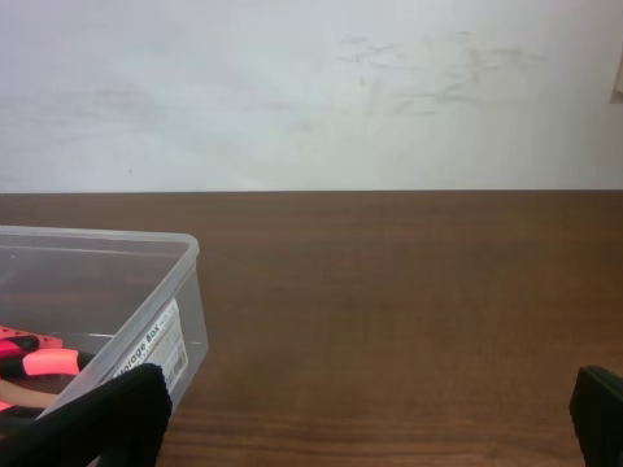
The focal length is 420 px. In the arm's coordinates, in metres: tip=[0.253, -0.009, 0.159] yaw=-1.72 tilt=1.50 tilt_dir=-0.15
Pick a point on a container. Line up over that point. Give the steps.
Container: at (100, 280)
Going straight down, the gripper lands: below the picture
Offset right in the picture ≈ -0.213 m
Offset up in the picture ≈ 0.203 m
Picture right, in the arm's axes = (cos(yaw), sin(yaw)) = (cos(-1.72), sin(-1.72)) = (-0.149, -0.989)
Picture up, in the arm's axes = (-sin(yaw), cos(yaw)) = (0.989, -0.149)
Move = offset right × picture right + offset up × picture up = -0.213 × (-0.149, -0.989) + 0.203 × (0.989, -0.149) = (0.233, 0.180) m
New position = tip + move = (0.253, -0.009) + (0.233, 0.180) = (0.486, 0.171) m
Length of the move = √(0.233² + 0.180²) = 0.294 m
Lined up before moving (within 0.02 m)? 0.294 ≥ 0.02, so no
